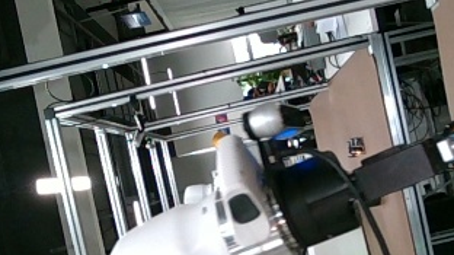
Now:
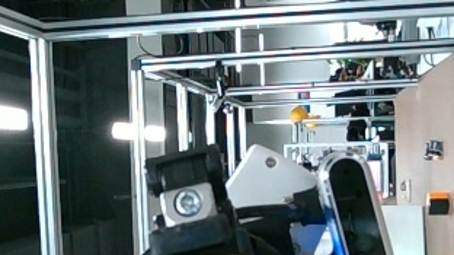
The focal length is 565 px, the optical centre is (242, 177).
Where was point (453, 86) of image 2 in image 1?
[361, 82]
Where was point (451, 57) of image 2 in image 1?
[354, 55]
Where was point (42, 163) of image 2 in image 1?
out of view
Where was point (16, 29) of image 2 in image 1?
out of view
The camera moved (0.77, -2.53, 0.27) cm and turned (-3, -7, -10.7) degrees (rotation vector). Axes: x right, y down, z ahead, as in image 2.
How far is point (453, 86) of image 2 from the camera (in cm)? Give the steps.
Same point in image 1: (361, 82)
Lens distortion: small
With the camera's turn undone = (361, 82) rotated by (3, 7, 10.7) degrees = (456, 79)
Disparity in y = 79 - 86 = -7 px, too small to triangulate
Depth by eye ≈ 215.8 cm
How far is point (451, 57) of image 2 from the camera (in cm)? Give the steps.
Same point in image 1: (354, 55)
Lens distortion: small
With the camera's turn undone = (354, 55) rotated by (3, 7, 10.7) degrees = (454, 50)
Disparity in y = 50 - 57 = -7 px, too small to triangulate
Depth by eye ≈ 218.6 cm
